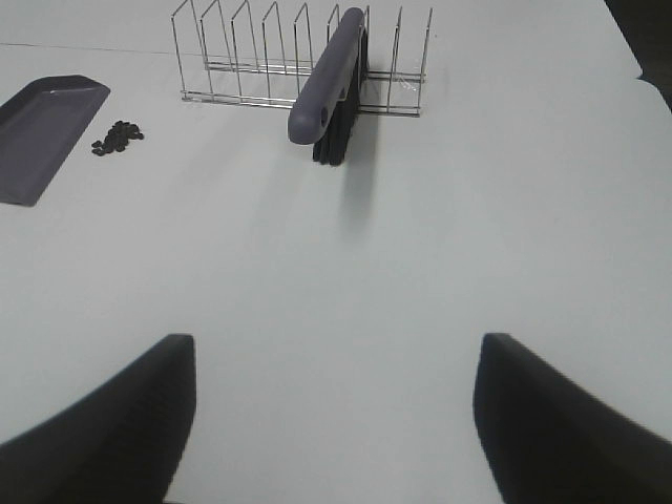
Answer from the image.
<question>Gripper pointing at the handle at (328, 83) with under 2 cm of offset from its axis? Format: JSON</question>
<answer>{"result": false}</answer>
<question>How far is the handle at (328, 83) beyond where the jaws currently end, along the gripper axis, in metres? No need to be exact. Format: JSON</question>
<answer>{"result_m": 0.36}</answer>
